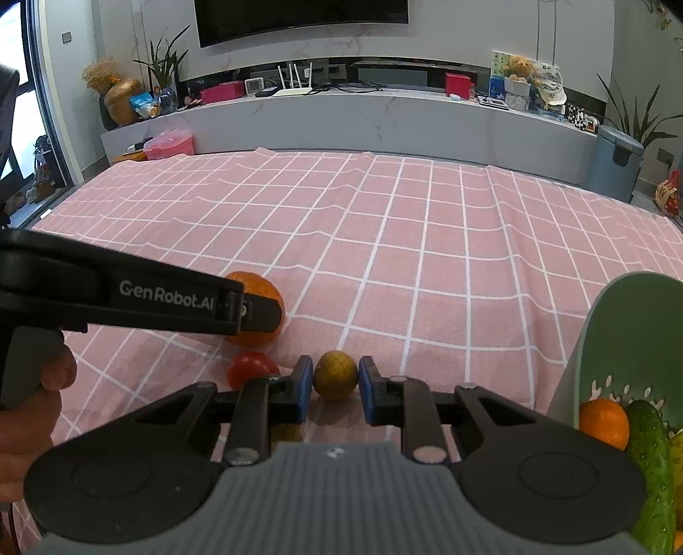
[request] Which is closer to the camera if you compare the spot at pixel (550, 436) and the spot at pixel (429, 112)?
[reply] the spot at pixel (550, 436)
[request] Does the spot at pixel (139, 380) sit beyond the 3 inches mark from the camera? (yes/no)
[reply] yes
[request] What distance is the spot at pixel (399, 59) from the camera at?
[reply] 53.4 inches
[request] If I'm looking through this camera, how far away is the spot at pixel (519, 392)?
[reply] 5.9 inches
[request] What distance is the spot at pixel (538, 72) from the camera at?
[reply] 43.1 inches
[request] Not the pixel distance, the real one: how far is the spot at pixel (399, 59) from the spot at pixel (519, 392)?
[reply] 69.2 inches
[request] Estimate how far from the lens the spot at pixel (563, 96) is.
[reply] 43.4 inches
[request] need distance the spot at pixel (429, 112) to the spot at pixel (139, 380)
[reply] 60.0 inches
